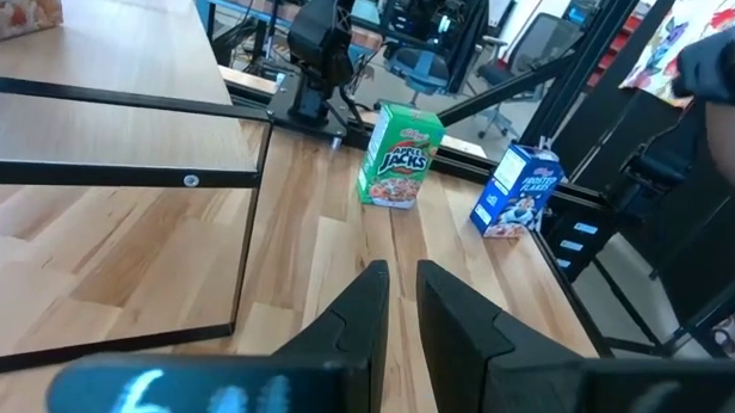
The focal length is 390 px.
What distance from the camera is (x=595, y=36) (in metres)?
0.534

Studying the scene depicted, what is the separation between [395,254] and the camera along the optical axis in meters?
0.437

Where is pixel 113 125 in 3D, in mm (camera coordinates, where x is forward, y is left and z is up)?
(207, 135, 43)

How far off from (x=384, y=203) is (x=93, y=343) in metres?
0.340

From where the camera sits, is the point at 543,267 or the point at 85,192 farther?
the point at 543,267

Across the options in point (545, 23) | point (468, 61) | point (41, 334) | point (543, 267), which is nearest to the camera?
point (41, 334)

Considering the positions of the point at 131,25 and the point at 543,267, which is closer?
the point at 131,25

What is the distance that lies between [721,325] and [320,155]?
7.652 ft

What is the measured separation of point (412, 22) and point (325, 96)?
1.815 m

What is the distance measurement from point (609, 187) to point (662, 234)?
2.170 metres

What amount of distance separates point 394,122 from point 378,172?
0.066m

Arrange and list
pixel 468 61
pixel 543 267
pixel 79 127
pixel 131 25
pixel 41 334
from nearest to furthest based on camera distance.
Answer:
pixel 79 127
pixel 41 334
pixel 131 25
pixel 543 267
pixel 468 61

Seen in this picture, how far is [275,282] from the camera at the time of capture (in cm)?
34.9

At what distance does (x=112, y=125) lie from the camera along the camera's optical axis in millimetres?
206

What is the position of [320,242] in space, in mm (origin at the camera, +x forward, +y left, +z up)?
(414, 50, -39)

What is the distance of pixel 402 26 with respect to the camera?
2.165 metres

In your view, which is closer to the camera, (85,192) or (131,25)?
(131,25)

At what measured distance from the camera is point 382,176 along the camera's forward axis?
485mm

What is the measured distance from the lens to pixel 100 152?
0.186 meters

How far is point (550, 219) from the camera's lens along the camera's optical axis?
2.284 feet

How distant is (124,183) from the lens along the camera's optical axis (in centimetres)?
18.6

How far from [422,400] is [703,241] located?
8.436 feet

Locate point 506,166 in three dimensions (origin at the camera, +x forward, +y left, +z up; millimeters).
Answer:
(493, -178, 51)
